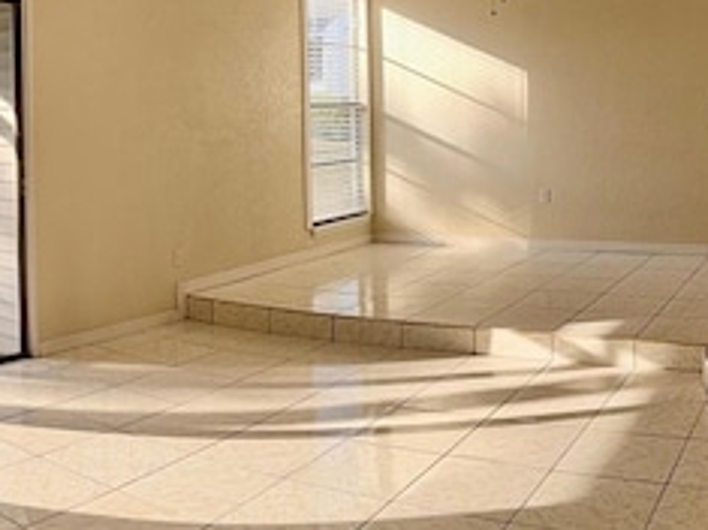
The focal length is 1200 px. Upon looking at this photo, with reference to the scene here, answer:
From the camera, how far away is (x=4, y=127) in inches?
239

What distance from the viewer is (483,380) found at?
594cm

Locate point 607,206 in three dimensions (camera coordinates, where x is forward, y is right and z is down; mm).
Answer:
(9761, 1887, -452)

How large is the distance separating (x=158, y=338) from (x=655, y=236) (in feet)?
14.5

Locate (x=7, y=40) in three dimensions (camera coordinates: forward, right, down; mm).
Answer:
(6040, -1795, -1176)

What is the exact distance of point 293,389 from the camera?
5.68m

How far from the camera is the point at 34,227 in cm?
613

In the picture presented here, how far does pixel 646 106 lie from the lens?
9.57 meters

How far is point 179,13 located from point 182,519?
425 centimetres

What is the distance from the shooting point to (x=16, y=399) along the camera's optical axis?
537cm

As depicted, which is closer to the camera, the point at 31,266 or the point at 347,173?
the point at 31,266

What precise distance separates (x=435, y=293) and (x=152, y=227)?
1843 millimetres

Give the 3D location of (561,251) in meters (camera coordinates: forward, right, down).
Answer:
(9.80, 1.56, -0.11)

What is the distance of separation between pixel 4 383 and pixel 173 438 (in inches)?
52.0

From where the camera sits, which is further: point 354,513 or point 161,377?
point 161,377

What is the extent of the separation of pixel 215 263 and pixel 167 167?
85 centimetres

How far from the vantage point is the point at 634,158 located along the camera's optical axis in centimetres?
963

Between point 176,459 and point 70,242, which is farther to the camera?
point 70,242

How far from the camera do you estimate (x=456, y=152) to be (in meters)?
10.1

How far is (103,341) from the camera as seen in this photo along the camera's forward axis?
22.0 feet

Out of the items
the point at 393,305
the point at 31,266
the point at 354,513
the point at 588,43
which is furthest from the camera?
the point at 588,43

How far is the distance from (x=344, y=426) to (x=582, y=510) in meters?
1.26

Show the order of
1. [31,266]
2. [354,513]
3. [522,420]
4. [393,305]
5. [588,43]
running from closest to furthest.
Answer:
[354,513] < [522,420] < [31,266] < [393,305] < [588,43]
